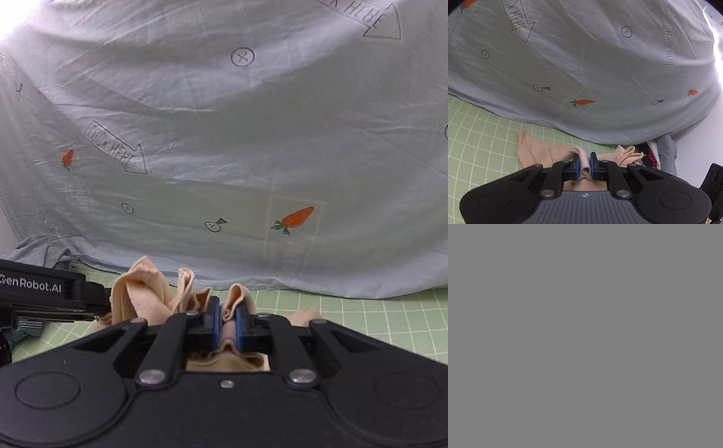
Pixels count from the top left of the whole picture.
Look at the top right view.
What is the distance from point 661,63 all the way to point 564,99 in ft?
0.998

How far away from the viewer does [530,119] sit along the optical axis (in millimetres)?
387

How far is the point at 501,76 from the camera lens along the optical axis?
28.1 centimetres

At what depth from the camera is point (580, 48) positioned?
0.246 m

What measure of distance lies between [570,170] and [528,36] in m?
0.268

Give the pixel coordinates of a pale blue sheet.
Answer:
(585, 60)

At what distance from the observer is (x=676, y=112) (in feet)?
1.556

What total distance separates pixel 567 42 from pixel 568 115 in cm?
23.7

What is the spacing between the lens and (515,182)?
63 mm

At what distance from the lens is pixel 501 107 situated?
0.337m

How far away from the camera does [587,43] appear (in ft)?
0.782

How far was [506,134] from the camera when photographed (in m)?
0.313

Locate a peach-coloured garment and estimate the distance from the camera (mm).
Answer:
(534,152), 328 mm

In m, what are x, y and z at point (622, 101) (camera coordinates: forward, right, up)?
(0.395, 0.119, 0.079)

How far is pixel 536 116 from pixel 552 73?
0.168 meters

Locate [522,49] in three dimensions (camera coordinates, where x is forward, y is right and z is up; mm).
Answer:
(224, -140, 171)

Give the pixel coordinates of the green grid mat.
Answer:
(474, 137)

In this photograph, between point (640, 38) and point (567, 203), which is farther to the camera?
point (640, 38)

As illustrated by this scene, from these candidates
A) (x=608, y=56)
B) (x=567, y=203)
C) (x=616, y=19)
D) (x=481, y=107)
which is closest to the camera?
(x=567, y=203)

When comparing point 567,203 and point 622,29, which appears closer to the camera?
point 567,203
